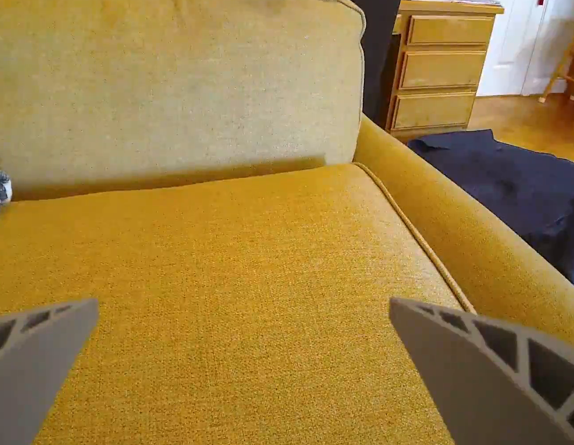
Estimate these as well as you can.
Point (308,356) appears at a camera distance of 32 centimeters.
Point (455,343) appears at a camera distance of 9 centimeters.
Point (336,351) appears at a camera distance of 33 centimeters.
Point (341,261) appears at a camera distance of 41 centimeters.
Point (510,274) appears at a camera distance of 48 centimeters.
